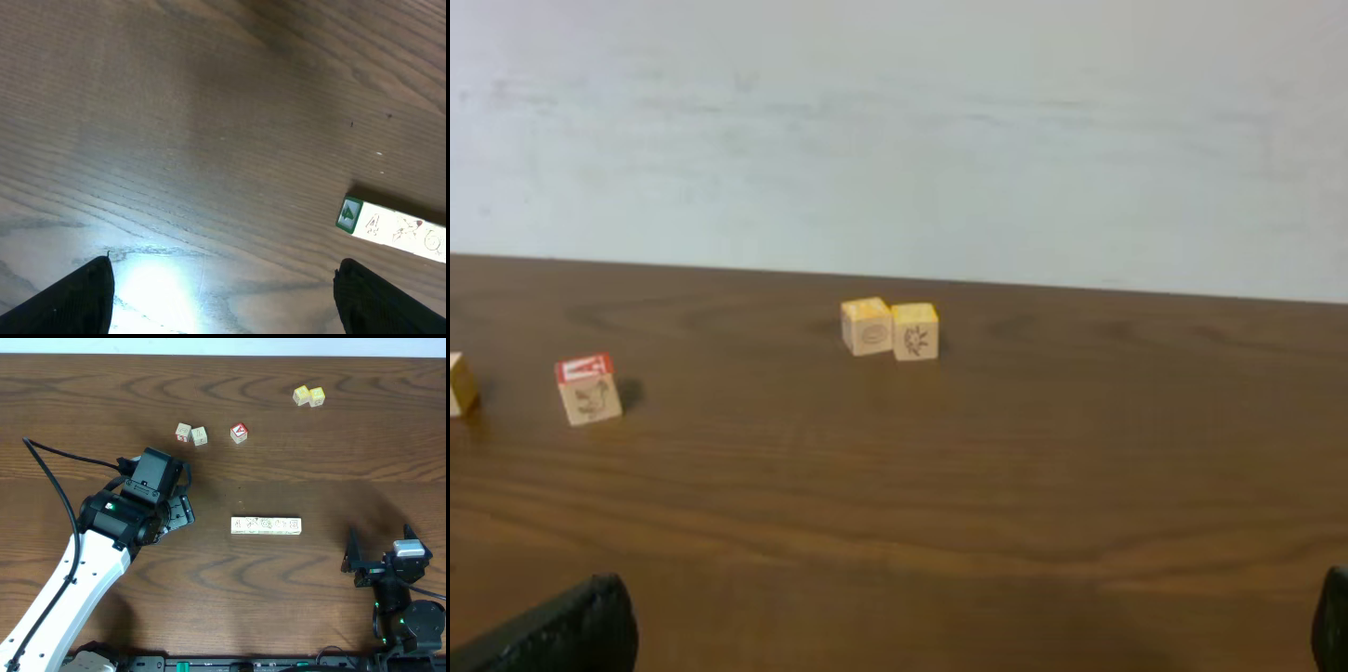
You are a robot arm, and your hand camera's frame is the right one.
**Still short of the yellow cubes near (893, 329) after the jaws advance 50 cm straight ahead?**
No.

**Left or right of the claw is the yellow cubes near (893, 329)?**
Left.

